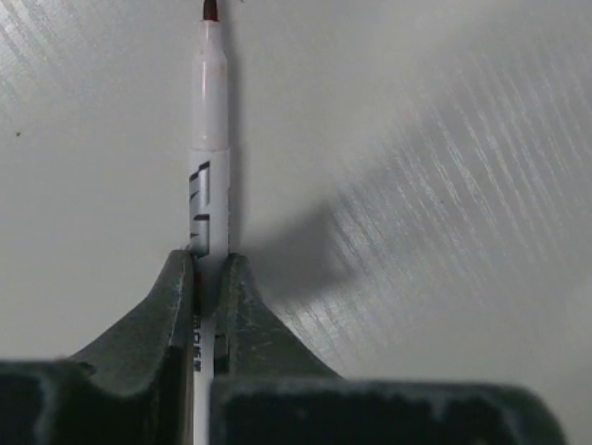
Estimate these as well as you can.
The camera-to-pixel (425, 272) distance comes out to 154 millimetres.
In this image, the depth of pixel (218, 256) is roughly 138 millimetres.
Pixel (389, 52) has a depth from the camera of 133 millimetres.
